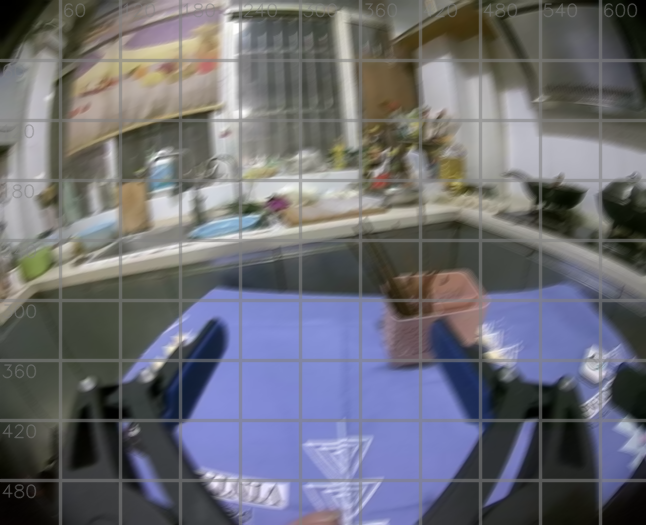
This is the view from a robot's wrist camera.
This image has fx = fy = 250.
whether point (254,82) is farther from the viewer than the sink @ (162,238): Yep.
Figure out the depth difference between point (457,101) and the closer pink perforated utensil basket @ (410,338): 71.1 cm.
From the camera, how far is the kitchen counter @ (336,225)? 79.0 cm.
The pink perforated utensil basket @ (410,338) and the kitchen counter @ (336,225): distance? 50.9 cm.
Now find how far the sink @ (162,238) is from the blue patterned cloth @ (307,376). 85.1 cm.
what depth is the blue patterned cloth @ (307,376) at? 36.2 cm.
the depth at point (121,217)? 95.1 cm.
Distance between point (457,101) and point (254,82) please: 118.2 cm.
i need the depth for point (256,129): 129.2 cm.
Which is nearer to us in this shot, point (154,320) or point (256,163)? Point (154,320).
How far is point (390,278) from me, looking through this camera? 38.8 cm.
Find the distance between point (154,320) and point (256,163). 100.3 cm.
